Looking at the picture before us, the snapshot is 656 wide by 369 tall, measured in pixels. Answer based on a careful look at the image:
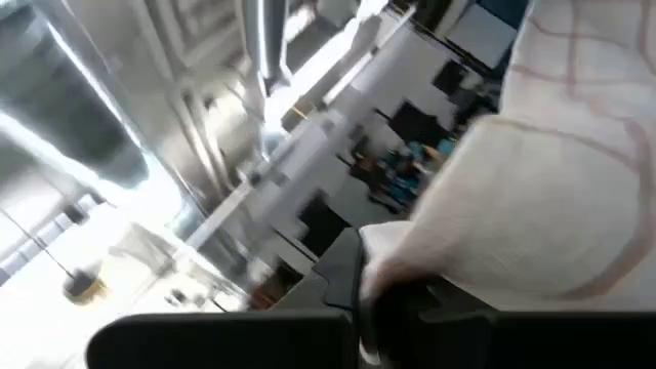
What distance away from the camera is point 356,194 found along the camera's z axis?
13.102 feet

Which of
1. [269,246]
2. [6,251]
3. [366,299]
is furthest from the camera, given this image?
[269,246]

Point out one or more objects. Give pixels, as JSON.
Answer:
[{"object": "cloth", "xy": [533, 185]}]

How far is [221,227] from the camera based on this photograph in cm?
393.5

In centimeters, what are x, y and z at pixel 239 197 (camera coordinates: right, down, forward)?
(-111.5, 12.6, 404.8)

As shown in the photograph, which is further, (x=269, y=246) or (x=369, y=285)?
(x=269, y=246)

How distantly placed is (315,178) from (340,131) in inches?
27.11

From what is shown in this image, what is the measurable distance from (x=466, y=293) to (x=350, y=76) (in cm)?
453.5

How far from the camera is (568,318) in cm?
3.5

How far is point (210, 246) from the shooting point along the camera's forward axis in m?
3.889

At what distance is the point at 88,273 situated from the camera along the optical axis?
3.255m

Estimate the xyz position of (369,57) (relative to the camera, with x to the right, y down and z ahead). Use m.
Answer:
(0.514, -1.711, 4.387)

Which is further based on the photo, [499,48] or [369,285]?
[499,48]

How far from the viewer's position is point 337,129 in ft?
13.812

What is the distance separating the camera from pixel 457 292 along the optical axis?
0.212ft

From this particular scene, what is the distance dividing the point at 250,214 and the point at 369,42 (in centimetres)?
273.0

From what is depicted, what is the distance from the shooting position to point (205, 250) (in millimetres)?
3879

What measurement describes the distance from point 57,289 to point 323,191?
9.303ft
